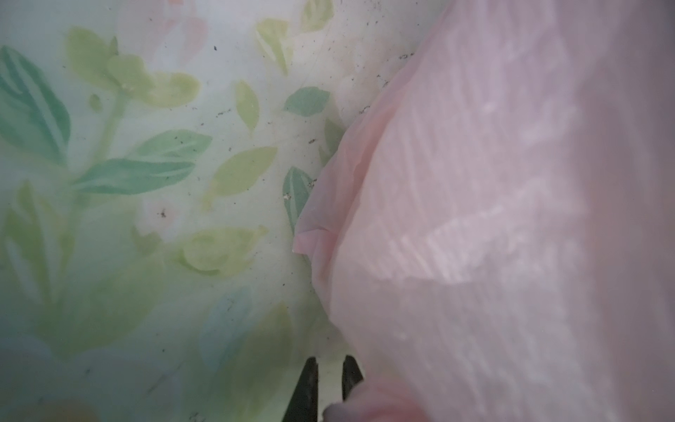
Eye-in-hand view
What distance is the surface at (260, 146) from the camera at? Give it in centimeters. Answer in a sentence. The surface at (260, 146) is at a depth of 12.3 cm.
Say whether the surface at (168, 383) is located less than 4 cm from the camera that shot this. No.
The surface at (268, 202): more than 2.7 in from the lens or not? Yes.
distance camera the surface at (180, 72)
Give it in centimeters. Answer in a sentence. Relative to the camera, the surface at (180, 72) sits at a depth of 11.6 cm.
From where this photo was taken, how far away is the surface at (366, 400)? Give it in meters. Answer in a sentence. The surface at (366, 400) is at a depth of 0.069 m.
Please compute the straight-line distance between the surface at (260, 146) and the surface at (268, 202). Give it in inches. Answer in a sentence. The real-world distance between the surface at (260, 146) and the surface at (268, 202) is approximately 1.1 in.
